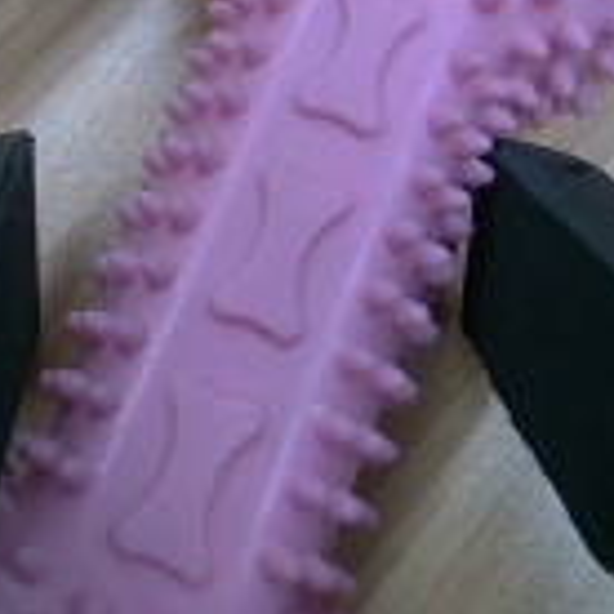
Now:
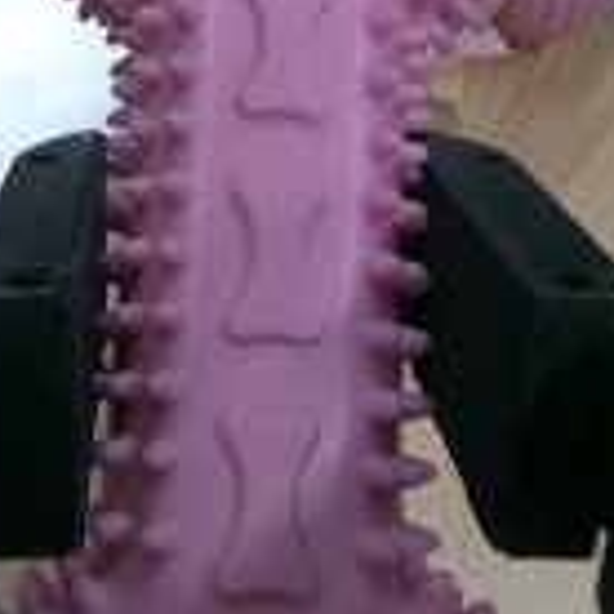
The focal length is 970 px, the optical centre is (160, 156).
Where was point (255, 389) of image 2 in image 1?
moved
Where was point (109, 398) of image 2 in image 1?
on the gripper
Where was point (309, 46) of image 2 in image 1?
moved
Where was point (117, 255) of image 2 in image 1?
on the gripper
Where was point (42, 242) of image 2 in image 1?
on the gripper
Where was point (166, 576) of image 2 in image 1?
moved
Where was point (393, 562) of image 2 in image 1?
on the gripper
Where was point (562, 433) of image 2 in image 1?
on the gripper
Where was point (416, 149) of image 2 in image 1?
on the gripper
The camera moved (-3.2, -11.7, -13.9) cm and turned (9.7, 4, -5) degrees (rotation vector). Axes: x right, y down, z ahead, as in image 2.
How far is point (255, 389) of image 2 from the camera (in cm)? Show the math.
Match in image 1: it moved, so can't triangulate
Depth by eye ≈ 8.2 cm
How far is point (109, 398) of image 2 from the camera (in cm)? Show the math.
Match in image 1: it moves with the camera, so can't triangulate
Depth by eye ≈ 8.4 cm
